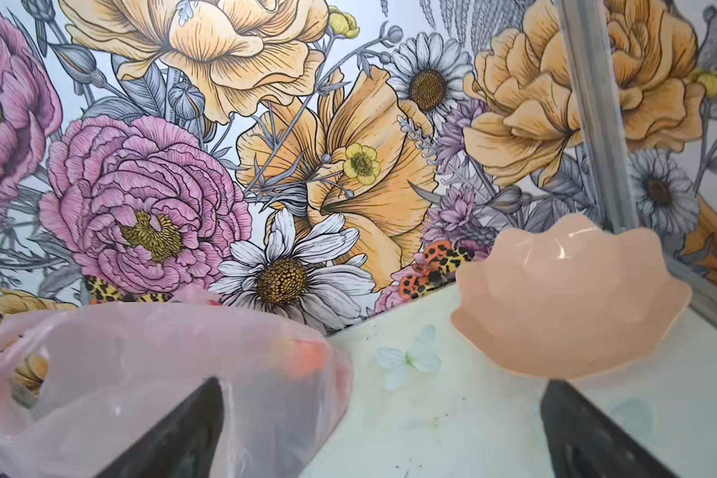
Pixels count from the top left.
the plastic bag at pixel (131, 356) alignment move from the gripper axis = 0.263m to the left, then 0.195m down
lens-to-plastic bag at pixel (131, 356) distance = 0.347m
